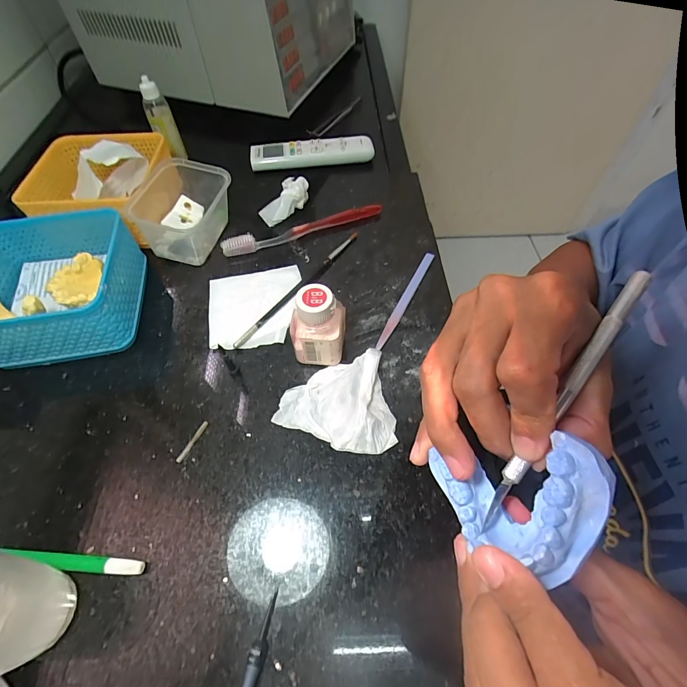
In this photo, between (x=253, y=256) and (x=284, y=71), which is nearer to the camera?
(x=253, y=256)

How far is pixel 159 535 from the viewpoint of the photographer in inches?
9.99

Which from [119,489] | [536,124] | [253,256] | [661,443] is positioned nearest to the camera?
[661,443]

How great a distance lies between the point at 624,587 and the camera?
145 millimetres

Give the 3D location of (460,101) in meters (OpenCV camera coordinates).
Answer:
(0.394, -0.815, 1.227)

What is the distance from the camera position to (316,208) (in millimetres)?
446

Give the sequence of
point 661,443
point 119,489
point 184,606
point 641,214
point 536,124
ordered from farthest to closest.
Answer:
point 536,124
point 641,214
point 119,489
point 184,606
point 661,443

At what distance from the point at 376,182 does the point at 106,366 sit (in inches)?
15.14

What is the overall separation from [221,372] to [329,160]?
36.6 centimetres

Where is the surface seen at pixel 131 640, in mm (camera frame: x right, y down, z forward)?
(-130, 182, 223)

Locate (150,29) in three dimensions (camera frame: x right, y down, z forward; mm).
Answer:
(-261, -426, 494)

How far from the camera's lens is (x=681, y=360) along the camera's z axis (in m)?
0.206

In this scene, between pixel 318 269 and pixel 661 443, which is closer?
pixel 661 443

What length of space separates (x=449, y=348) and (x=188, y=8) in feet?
1.936

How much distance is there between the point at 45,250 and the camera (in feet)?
1.223

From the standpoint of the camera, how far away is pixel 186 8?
0.477m

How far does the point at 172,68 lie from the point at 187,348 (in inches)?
19.33

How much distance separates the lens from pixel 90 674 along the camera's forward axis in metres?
0.215

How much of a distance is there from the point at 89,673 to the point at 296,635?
122 millimetres

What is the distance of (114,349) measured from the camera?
331 mm

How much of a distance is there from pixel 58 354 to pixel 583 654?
397 mm

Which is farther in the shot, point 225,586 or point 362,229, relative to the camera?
point 362,229

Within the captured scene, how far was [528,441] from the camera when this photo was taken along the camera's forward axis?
15.1 cm
